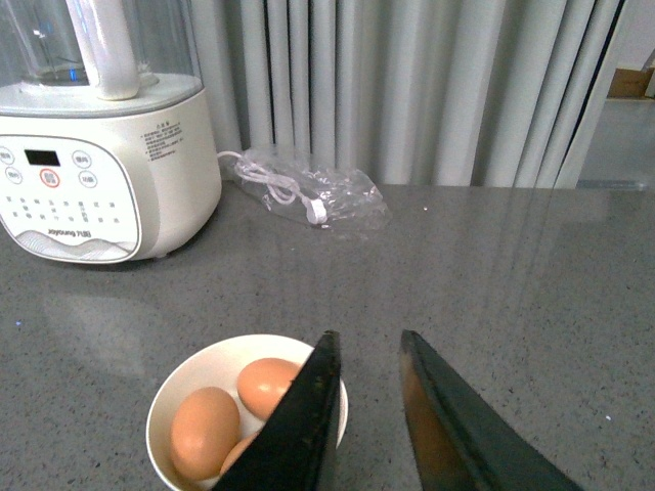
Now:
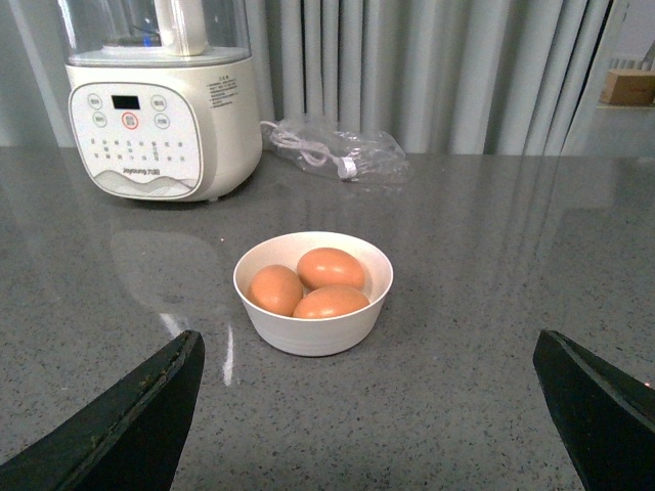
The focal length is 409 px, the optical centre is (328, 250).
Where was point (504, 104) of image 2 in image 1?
[493, 132]
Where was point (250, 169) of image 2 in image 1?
[205, 217]
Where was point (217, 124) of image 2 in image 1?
[157, 178]
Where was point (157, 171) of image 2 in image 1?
[87, 233]
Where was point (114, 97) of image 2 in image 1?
[27, 152]
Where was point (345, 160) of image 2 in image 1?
[314, 204]
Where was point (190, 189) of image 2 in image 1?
[129, 253]
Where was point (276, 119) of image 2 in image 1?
[242, 145]
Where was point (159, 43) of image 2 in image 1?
[86, 81]
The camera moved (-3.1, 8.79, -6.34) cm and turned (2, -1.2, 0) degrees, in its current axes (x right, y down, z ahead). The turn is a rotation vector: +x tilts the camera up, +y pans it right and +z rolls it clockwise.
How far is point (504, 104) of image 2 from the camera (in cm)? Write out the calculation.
Same point in image 1: (493, 132)
Lens distortion: small
Corrected for the turn = (493, 132) rotated by (-2, 1.2, 0) degrees = (501, 146)
Parallax in y = 146 − 104 = 42 px
Pixels from centre = 146 − 250 = -104 px
Depth = (focal length × move down − pixels from centre × move ahead) / parallax = (409 × 8.79 − (-104) × (-6.34)) / 42 = (3595.11 − 659.36) / 42 = 2935.75 / 42 = 69.9 cm
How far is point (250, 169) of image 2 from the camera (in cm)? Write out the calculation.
Same point in image 1: (205, 217)
Lens distortion: small
Corrected for the turn = (205, 217) rotated by (-2, 1.2, 0) degrees = (215, 231)
Parallax in y = 231 − 169 = 62 px
Pixels from centre = 231 − 250 = -19 px
Depth = (focal length × move down − pixels from centre × move ahead) / parallax = (409 × 8.79 − (-19) × (-6.34)) / 62 = (3595.11 − 120.46) / 62 = 3474.65 / 62 = 56.0 cm
